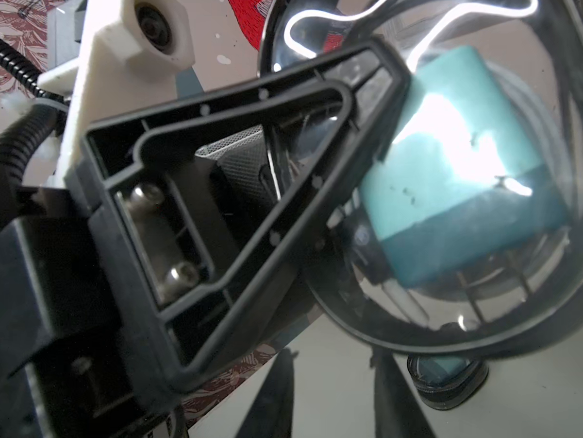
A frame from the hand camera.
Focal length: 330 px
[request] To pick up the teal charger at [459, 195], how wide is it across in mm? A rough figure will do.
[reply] My estimate is 39 millimeters.
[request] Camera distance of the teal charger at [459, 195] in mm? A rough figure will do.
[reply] The camera is 72 millimeters from the teal charger at [459, 195].
